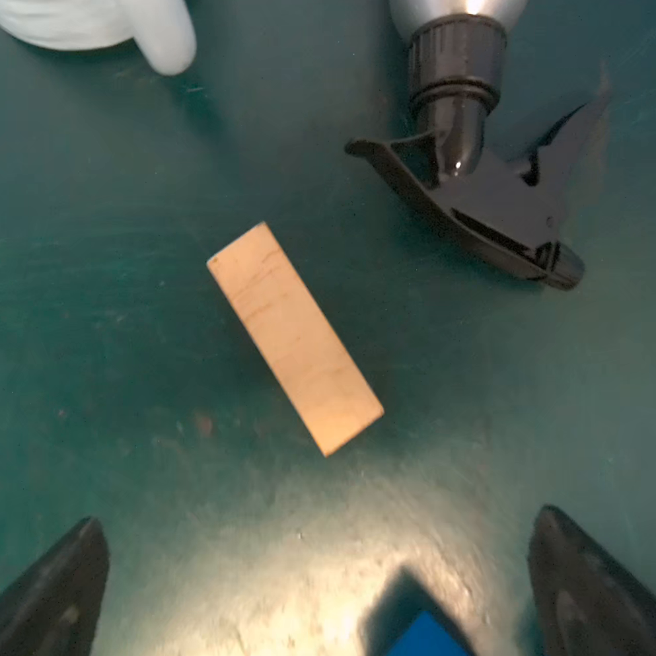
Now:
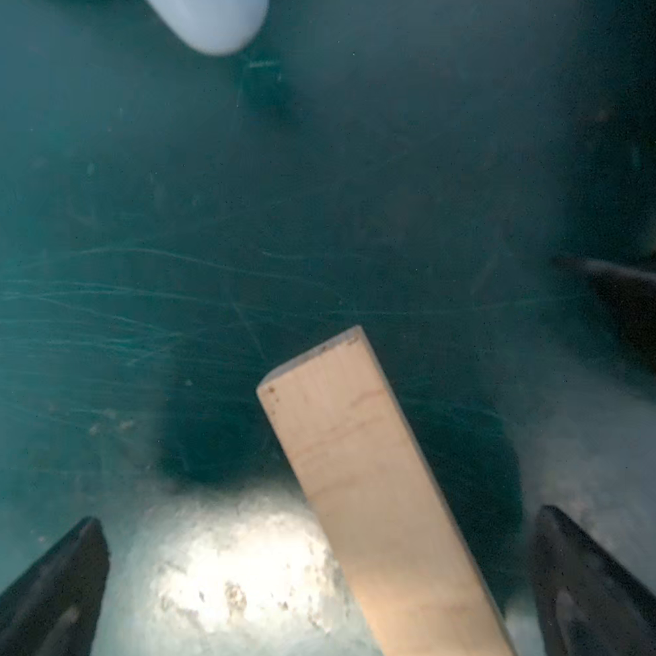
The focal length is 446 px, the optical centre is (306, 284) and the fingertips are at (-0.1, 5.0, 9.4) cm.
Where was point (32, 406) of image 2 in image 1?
[52, 317]
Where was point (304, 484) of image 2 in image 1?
[240, 313]
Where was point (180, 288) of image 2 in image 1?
[152, 224]
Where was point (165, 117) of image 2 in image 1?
[136, 127]
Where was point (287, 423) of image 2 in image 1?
[226, 277]
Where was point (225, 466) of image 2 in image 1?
[191, 334]
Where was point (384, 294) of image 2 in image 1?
[280, 211]
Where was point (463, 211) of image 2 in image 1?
[318, 158]
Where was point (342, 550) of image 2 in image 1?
[266, 350]
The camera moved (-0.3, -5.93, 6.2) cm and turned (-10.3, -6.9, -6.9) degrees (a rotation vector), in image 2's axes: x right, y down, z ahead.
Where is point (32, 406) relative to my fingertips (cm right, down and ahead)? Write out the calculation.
Match in image 1: (52, 317)
Lens distortion: small
With the camera's turn undone = (52, 317) rotated by (10.3, 6.9, 6.9) degrees = (120, 211)
Shift in y = 211 - 406 = -195 px
Pixels from centre = 211 - 284 = -73 px
Depth = (focal length · move down - pixels from centre · move ahead) / shift = (446 · (-5.93) - (-73) · 6.2) / (-195) = (-2644.78 - (-452.6)) / (-195) = -2192.18 / (-195) = 11.2 cm
Right of the camera ≈ -6.9 cm
Down from the camera ≈ 2.9 cm
Offset = (right, down, depth) - fingertips = (-6.9, 2.9, 11.2) - (-0.1, 5.0, 9.4) = (-6.8, -2.1, 1.8) cm
Between the fingers? no
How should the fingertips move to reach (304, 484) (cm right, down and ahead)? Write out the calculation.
Match in image 1: (240, 313)
Lens distortion: small
With the camera's turn undone = (240, 313) rotated by (10.3, 6.9, 6.9) degrees = (296, 228)
Shift in y = 228 - 484 = -256 px
Pixels from centre = 228 - 284 = -56 px
Depth = (focal length · move down - pixels from centre · move ahead) / shift = (446 · (-5.93) - (-56) · 6.2) / (-256) = (-2644.78 - (-347.2)) / (-256) = -2297.58 / (-256) = 9.0 cm
Right of the camera ≈ 0.0 cm
Down from the camera ≈ 3.8 cm
Offset = (right, down, depth) - fingertips = (0.0, 3.8, 9.0) - (-0.1, 5.0, 9.4) = (0.1, -1.2, -0.4) cm
Between the fingers? maybe
